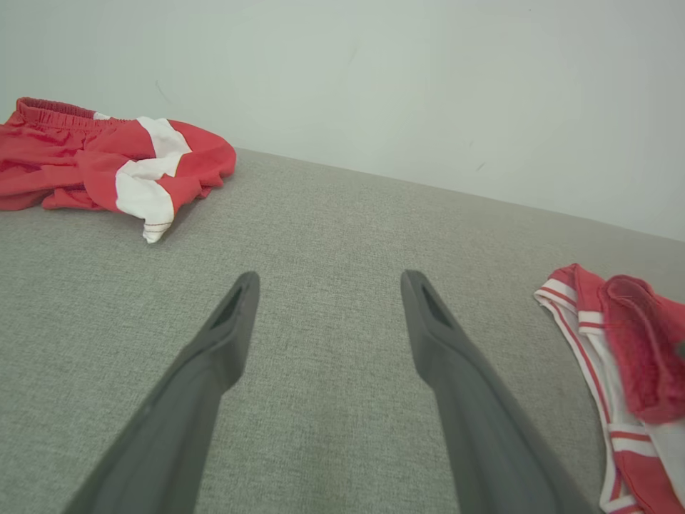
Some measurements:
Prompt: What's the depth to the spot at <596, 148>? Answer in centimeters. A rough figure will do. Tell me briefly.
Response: Maybe 63 centimetres.

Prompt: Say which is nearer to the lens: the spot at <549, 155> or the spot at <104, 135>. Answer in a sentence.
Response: The nearer one is the spot at <104, 135>.

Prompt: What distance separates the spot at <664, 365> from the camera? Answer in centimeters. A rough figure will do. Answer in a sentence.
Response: The depth is 21 centimetres.

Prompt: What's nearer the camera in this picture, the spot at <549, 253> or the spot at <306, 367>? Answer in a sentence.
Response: It looks like the spot at <306, 367> is nearer.

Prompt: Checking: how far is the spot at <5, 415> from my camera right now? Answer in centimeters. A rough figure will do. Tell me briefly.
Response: 15 centimetres, roughly.

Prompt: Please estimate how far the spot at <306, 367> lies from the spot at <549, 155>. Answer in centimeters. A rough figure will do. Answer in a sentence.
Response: That's roughly 64 centimetres.

